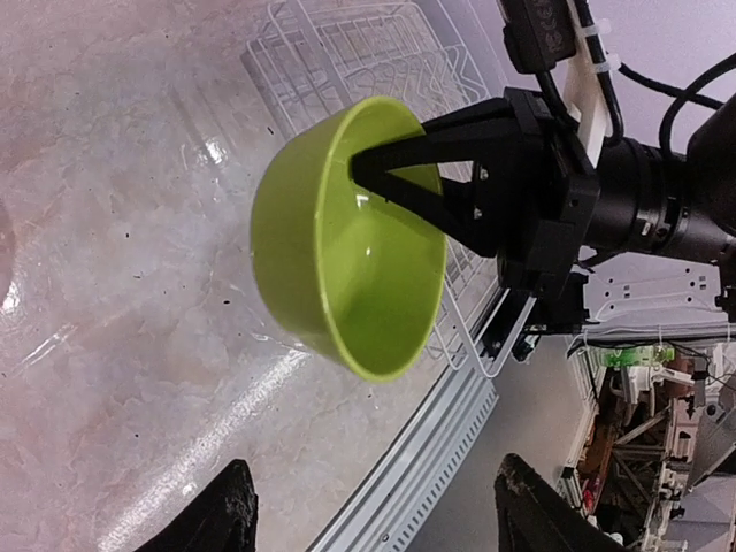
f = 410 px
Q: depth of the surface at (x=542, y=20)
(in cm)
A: about 12.3 centimetres
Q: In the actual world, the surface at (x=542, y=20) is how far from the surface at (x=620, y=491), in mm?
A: about 3994 millimetres
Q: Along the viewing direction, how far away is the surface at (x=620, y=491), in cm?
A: about 279.7 centimetres
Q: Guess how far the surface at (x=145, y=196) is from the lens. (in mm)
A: about 277 millimetres
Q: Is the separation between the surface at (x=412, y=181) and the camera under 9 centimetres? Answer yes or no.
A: no
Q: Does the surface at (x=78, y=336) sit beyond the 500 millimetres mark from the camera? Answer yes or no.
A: no
